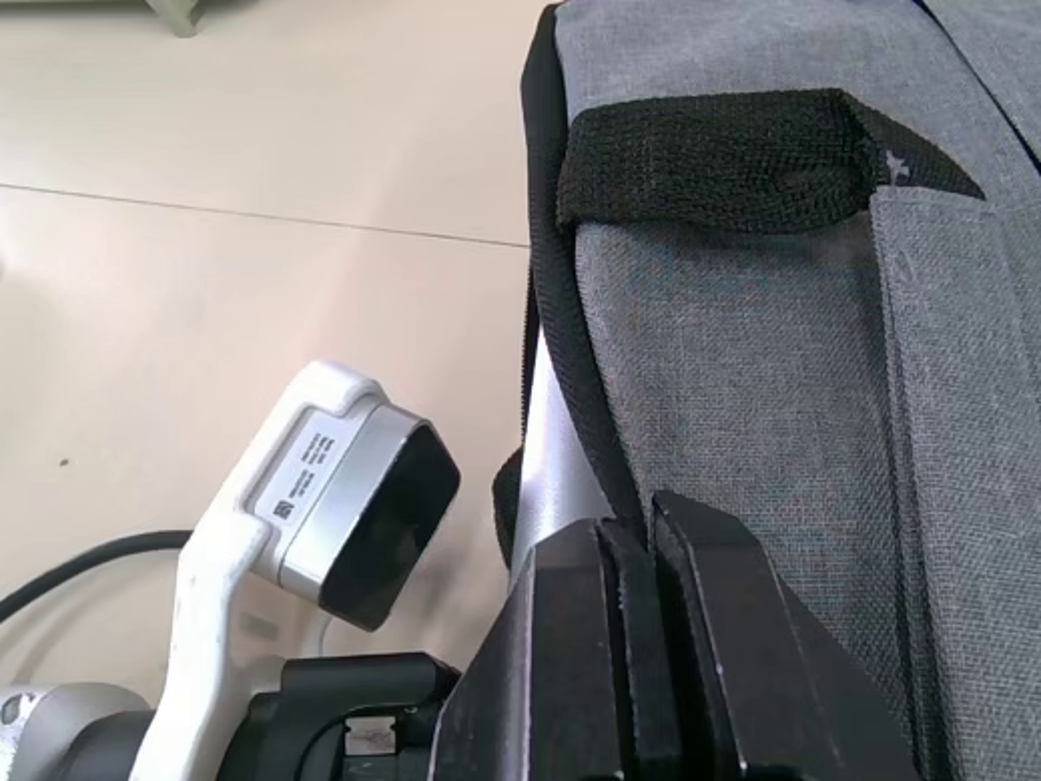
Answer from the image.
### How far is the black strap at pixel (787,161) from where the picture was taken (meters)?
approx. 0.123 meters

